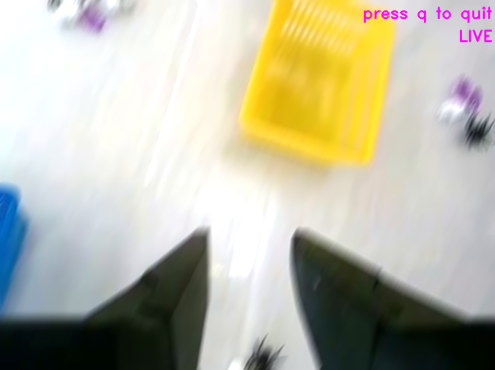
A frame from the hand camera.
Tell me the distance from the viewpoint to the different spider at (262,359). Approximately 283 mm.
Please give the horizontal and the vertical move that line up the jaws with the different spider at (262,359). Right 24 mm, then down 175 mm.
